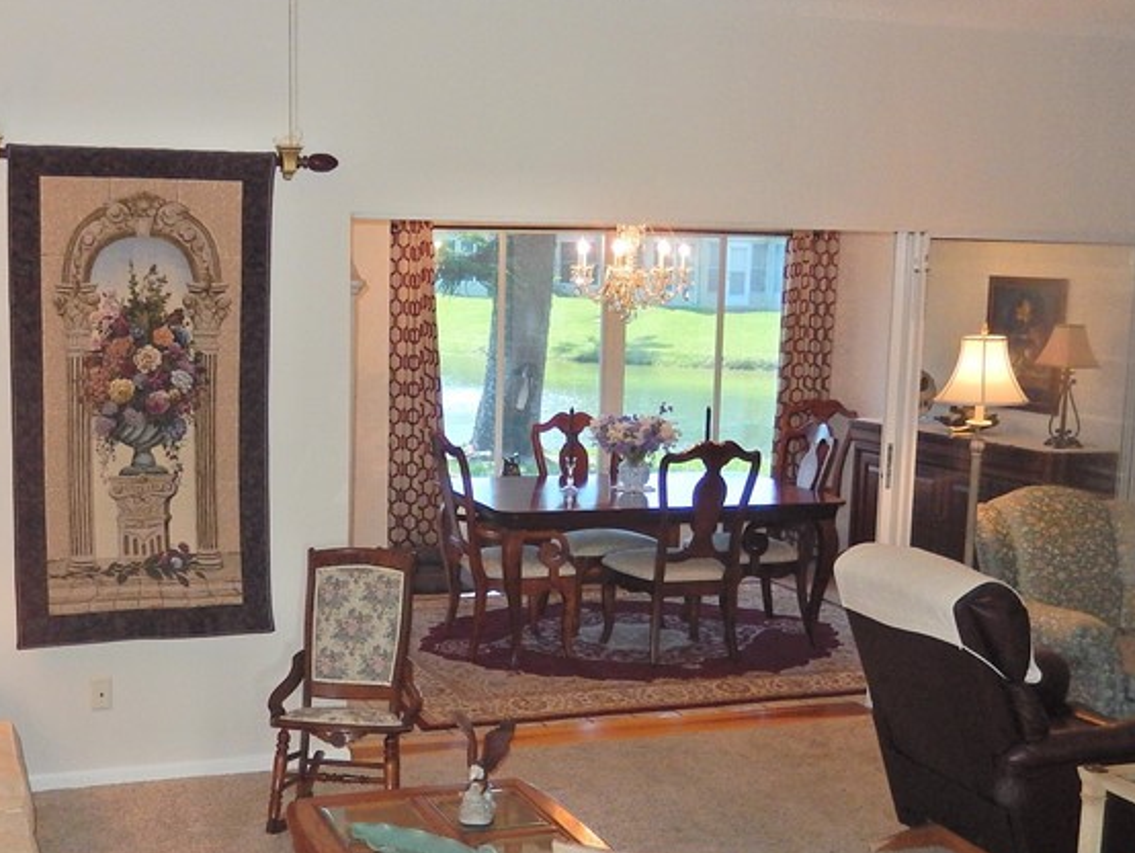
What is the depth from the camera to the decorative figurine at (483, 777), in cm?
396.6
